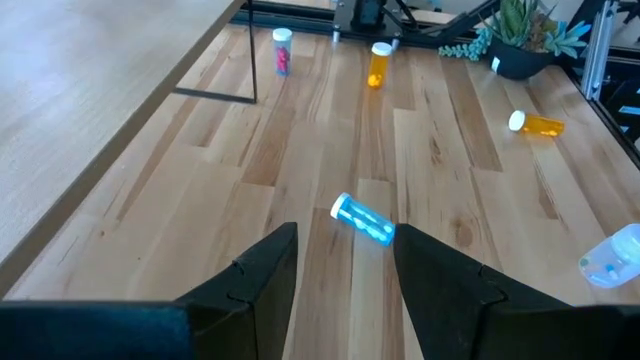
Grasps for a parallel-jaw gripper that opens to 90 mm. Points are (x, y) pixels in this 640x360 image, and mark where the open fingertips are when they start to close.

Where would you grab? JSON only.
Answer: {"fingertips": [[324, 207], [397, 233]]}

